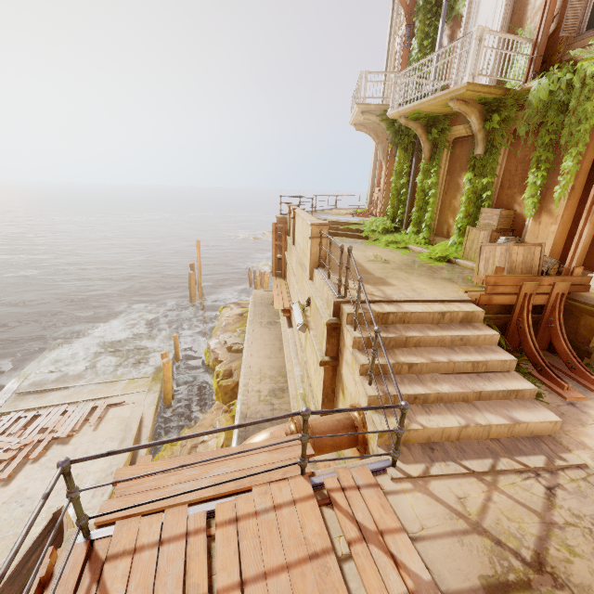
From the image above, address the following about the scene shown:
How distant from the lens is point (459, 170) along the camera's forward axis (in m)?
9.99

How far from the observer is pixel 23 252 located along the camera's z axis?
4388 cm

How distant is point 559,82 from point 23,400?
21.5 metres

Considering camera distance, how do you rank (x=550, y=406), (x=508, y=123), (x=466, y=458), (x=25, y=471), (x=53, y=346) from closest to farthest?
(x=466, y=458), (x=550, y=406), (x=508, y=123), (x=25, y=471), (x=53, y=346)

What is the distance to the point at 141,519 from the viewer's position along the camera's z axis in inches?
118

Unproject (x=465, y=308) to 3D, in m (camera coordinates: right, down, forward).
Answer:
(3.25, 0.22, 5.72)

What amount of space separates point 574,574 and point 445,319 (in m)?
3.60

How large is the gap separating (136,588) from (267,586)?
109 cm

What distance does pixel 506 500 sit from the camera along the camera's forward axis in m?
3.36

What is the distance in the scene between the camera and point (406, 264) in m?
8.81

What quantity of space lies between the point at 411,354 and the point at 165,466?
3924 millimetres

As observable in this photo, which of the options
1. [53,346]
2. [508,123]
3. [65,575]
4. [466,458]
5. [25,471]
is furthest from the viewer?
[53,346]

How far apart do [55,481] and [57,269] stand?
1727 inches

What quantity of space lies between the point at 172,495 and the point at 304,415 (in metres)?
1.56

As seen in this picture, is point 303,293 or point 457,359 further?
point 303,293

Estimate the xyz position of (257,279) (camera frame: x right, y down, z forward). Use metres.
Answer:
(-3.56, -1.55, 26.78)

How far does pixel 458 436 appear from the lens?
4.09 m

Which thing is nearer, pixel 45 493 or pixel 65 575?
pixel 45 493

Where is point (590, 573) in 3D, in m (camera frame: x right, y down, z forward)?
(2.71, 2.55, 2.74)

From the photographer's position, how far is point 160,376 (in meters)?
15.2

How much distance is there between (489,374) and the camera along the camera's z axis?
4.87 metres

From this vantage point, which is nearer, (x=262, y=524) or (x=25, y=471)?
(x=262, y=524)

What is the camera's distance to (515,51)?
26.2 feet
